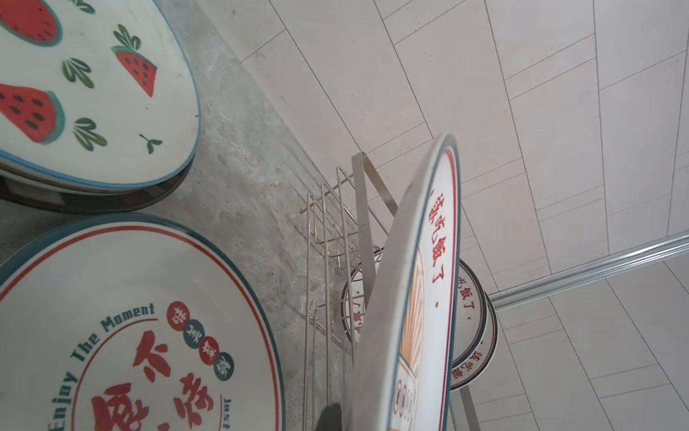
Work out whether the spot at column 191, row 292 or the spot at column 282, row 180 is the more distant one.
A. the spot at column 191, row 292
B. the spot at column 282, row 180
B
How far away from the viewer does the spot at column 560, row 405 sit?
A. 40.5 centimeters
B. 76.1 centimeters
B
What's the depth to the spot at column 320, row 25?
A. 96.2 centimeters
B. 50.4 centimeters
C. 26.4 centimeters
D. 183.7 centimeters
B
